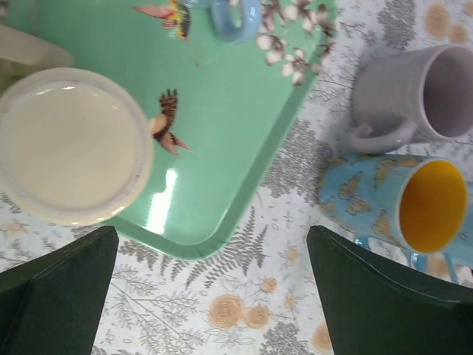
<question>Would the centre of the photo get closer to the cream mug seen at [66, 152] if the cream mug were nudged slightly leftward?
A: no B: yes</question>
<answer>A</answer>
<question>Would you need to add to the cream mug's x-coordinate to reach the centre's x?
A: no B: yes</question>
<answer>B</answer>
